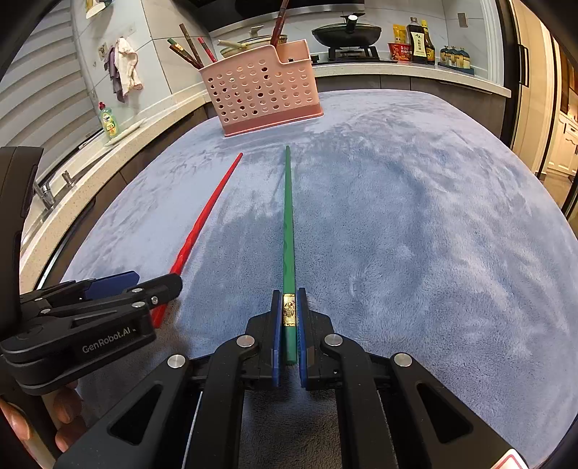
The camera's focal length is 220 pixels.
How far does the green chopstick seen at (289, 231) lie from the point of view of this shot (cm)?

16.0 cm

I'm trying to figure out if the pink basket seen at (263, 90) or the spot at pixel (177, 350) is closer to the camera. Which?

the spot at pixel (177, 350)

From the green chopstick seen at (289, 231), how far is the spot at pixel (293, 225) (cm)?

1.0 cm

